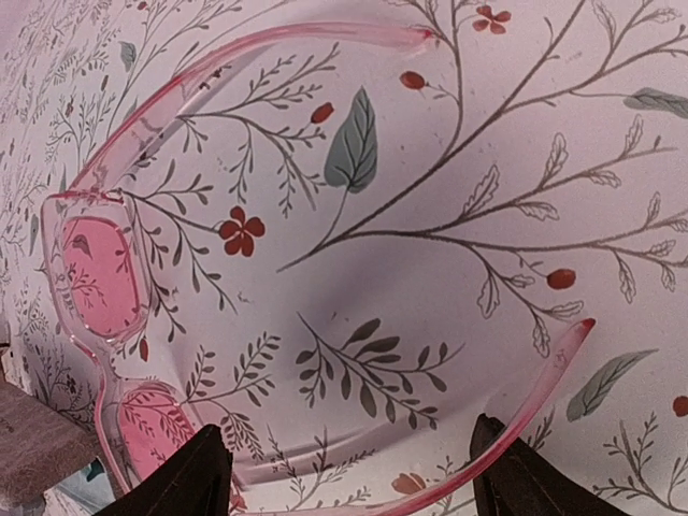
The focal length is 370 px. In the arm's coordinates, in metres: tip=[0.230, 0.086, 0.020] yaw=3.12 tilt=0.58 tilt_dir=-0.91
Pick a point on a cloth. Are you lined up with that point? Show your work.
Cloth: pixel (512, 210)
Going straight down, the gripper lands at: (368, 421)
Error right in the image ~ 0.043 m
Error up in the image ~ 0.063 m
Image right, in the arm's axes = (cos(yaw), sin(yaw)) = (cos(3.12), sin(3.12)) = (-1.000, 0.022)
Image up, in the arm's axes = (-sin(yaw), cos(yaw)) = (-0.022, -1.000)
Move = error right * image right + error up * image up = 0.043 * (-1.000, 0.022) + 0.063 * (-0.022, -1.000) = (-0.044, -0.062) m
Target = tip + move = (0.230, 0.086) + (-0.044, -0.062) = (0.186, 0.024) m
Length of the move = sqrt((-0.044)**2 + (-0.062)**2) = 0.076 m
Lined up (within 0.02 m)? 0.076 >= 0.02, so no
